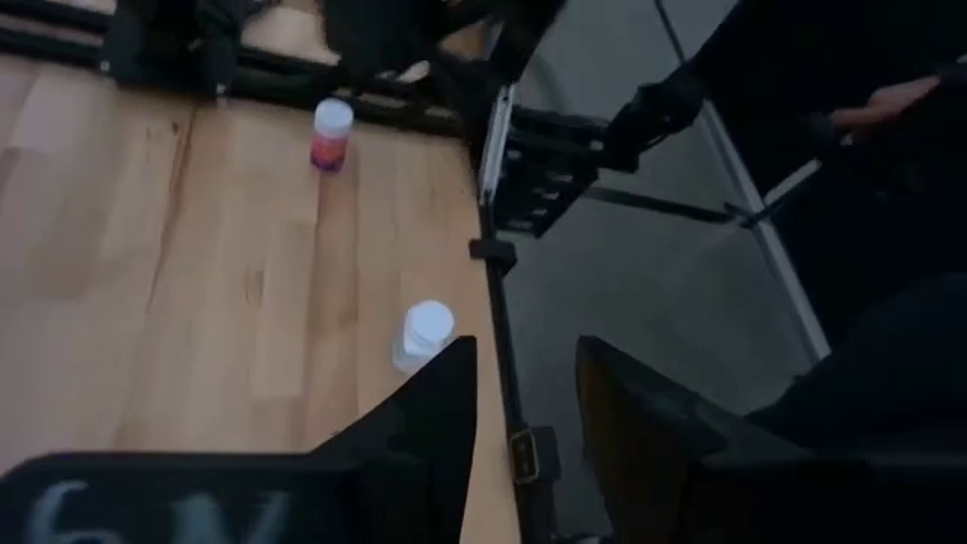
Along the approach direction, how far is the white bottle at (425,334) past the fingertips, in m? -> 0.289 m
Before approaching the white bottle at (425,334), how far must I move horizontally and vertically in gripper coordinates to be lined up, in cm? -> 6.5 cm to the left, 13.9 cm down
